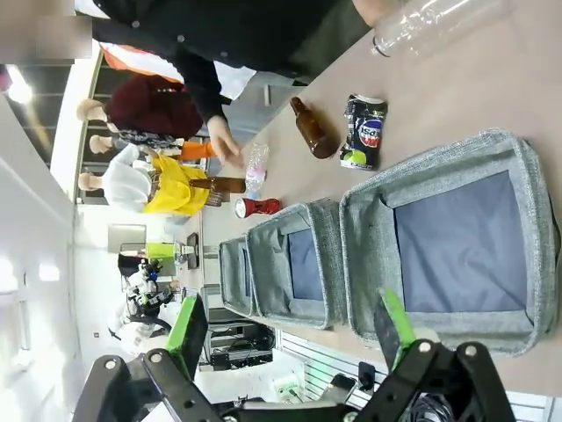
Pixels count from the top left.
[request] With the dented dark blue can seen at (363, 131) as zero, what's the depth of the spot at pixel (301, 173)?
(1) 54.3cm
(2) 24.7cm
[reply] 2
[request] In this photo, does the spot at pixel (420, 287) lie less than 30cm from the point the shot was taken from?
(1) Yes
(2) No
[reply] 2
[request] Which of the spot at pixel (429, 309) and the spot at pixel (235, 379) is at the greater distance from the camera?
(1) the spot at pixel (429, 309)
(2) the spot at pixel (235, 379)
[reply] 2
[request] Camera-wise, the spot at pixel (283, 337) or the spot at pixel (219, 206), which is closer?
(1) the spot at pixel (283, 337)
(2) the spot at pixel (219, 206)
[reply] 1
[request] Range to the spot at pixel (415, 243)?
(1) 43.5cm
(2) 71.7cm
[reply] 1
